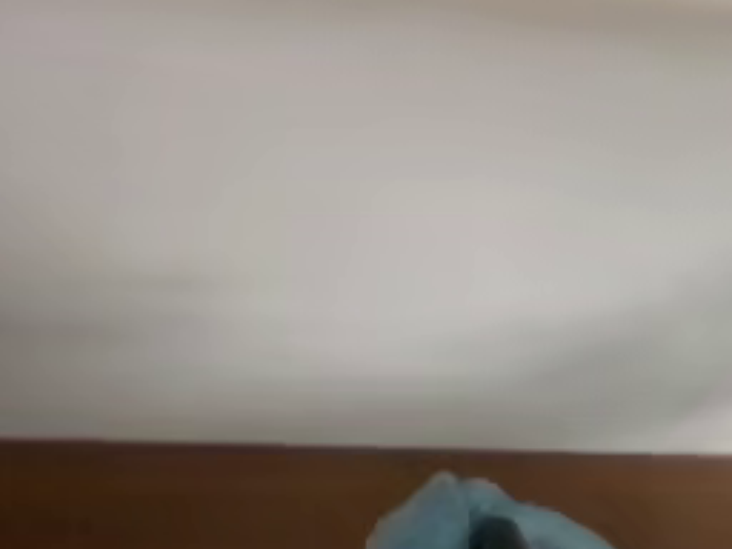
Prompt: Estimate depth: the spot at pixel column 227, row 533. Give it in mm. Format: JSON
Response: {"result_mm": 614}

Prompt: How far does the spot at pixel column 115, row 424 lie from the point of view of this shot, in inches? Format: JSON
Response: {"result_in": 24.9}

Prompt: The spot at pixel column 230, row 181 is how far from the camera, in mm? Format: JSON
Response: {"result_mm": 468}

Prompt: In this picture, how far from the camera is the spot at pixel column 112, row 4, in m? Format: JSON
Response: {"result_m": 0.394}

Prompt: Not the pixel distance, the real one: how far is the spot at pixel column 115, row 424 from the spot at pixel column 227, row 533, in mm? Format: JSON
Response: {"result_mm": 102}

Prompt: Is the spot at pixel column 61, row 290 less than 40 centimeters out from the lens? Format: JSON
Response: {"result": false}

